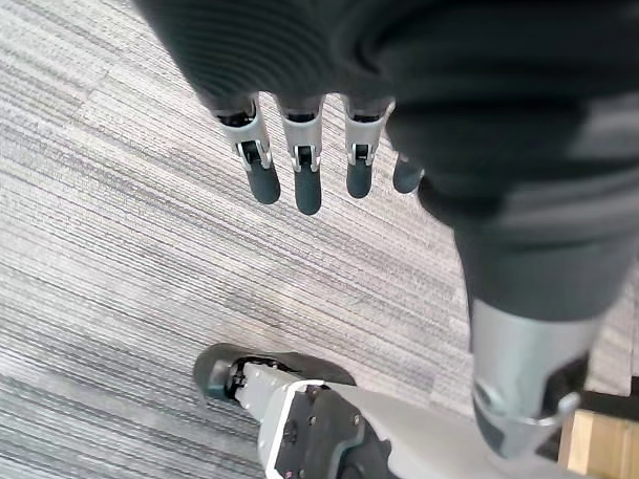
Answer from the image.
- larger camera distance the point at (472, 420) or the point at (427, 450): The point at (472, 420).
- larger camera distance the point at (545, 321) or the point at (281, 93): The point at (281, 93).
- larger camera distance the point at (547, 366) or the point at (389, 456): The point at (389, 456).
